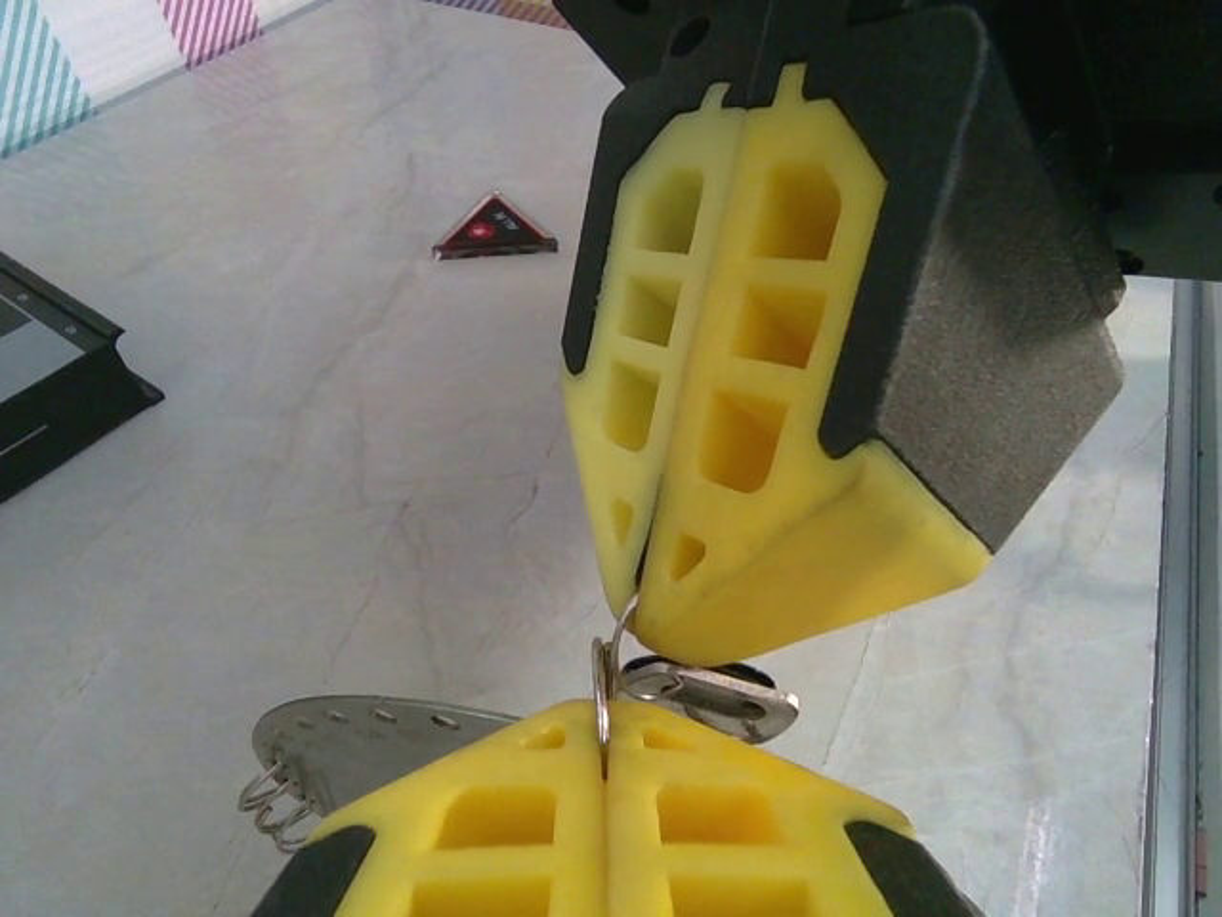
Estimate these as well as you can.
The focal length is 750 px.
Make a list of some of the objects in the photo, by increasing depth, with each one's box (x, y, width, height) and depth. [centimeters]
1. black box: [0, 252, 164, 249]; 31.1 cm
2. red black triangular object: [433, 193, 125, 67]; 43.2 cm

